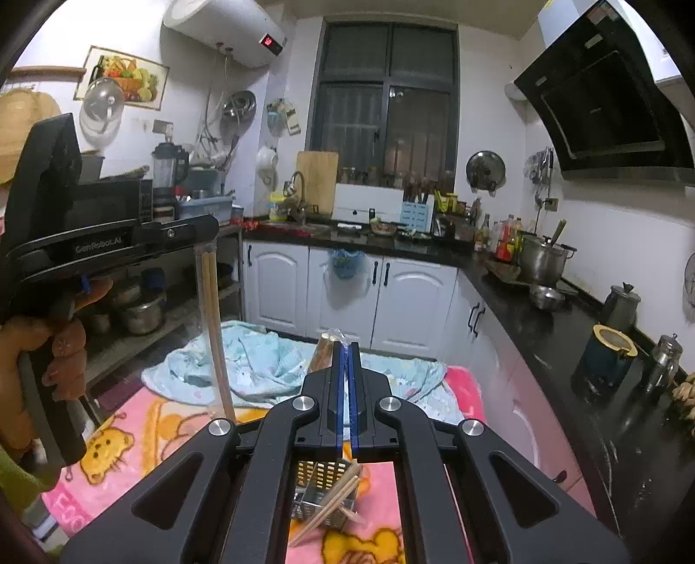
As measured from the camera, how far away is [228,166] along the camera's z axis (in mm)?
1668

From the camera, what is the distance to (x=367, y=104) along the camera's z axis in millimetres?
1788

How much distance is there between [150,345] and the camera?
0.941 m

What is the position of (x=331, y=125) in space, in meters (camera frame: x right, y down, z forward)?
(-0.113, -1.314, 1.913)

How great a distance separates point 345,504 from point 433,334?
133.9cm

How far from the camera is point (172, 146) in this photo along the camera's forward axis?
0.861m

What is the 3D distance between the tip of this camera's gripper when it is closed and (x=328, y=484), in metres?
0.337

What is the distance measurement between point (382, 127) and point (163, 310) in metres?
1.924

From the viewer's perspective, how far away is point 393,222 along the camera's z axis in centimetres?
179.8

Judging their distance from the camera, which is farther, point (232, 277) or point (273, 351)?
point (232, 277)

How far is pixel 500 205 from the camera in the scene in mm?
1638

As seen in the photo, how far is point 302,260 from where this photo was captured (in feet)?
4.942

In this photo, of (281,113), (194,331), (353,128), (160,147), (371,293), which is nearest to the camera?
(160,147)

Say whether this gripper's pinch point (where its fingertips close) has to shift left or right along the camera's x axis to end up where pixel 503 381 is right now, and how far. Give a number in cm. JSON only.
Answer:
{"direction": "right", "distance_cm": 45.2}

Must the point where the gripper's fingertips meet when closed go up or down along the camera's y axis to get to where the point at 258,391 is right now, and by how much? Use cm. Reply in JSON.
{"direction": "down", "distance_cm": 19.4}

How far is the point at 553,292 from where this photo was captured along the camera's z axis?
70.3 cm

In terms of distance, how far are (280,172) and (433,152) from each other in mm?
1178

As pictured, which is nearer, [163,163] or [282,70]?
[163,163]

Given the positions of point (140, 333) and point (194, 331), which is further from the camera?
point (194, 331)

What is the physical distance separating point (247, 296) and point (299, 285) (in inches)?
15.05

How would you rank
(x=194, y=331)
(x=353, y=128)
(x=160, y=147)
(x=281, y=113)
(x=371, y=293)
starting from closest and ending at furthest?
1. (x=160, y=147)
2. (x=194, y=331)
3. (x=371, y=293)
4. (x=281, y=113)
5. (x=353, y=128)

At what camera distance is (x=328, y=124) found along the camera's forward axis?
1915 millimetres

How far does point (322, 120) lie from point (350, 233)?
1089 millimetres

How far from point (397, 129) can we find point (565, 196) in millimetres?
1308

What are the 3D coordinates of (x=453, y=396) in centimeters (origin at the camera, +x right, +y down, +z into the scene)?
(27.1, 27.8, 58.5)

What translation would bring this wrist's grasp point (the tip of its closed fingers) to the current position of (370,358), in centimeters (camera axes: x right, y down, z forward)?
(7.0, 16.9, 59.8)

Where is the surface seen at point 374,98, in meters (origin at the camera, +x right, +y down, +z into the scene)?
(0.235, -1.499, 1.754)
